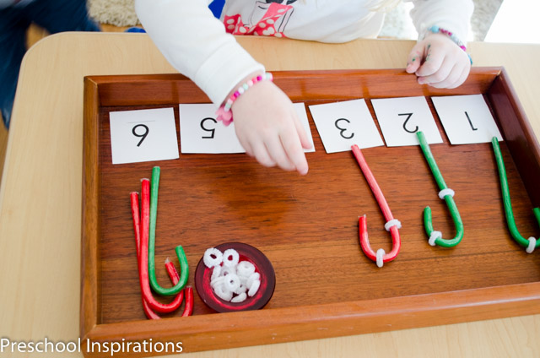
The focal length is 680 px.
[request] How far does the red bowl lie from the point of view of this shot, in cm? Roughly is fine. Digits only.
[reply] 64
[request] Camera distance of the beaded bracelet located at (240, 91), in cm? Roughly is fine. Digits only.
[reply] 69
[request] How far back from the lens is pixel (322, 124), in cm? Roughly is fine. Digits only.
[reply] 78
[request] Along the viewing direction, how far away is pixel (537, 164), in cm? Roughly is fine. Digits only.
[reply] 75
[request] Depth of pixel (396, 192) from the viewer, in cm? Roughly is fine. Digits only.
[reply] 74
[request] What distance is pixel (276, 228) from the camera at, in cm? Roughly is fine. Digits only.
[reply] 70
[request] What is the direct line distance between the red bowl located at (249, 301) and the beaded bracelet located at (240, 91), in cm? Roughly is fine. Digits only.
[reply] 21
